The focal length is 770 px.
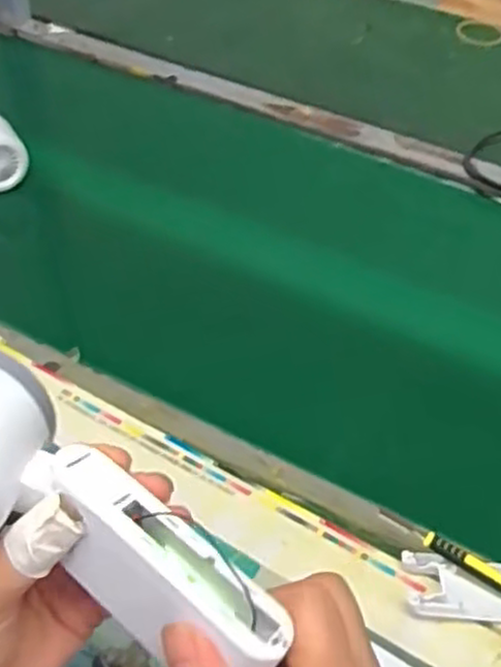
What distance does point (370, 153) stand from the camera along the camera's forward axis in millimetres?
838

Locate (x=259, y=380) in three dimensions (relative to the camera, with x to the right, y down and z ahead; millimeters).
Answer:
(7, 42, 654)

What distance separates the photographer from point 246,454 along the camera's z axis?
52.9 centimetres

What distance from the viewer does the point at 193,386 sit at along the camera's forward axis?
66.4cm

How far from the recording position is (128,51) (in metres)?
0.952

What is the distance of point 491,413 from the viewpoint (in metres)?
0.599

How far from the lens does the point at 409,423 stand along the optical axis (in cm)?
60.3

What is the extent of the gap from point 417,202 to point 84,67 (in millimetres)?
429

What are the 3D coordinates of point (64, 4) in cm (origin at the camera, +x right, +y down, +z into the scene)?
(-24.8, -42.5, 108.2)

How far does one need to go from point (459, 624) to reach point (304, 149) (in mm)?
539

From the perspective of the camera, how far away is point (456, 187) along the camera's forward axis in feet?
2.653

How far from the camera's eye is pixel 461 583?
0.457 m

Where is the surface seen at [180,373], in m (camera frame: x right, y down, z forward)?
(-0.062, 0.037, 0.677)

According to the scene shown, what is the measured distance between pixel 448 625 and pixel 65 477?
0.284 meters

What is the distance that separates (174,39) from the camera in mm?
972
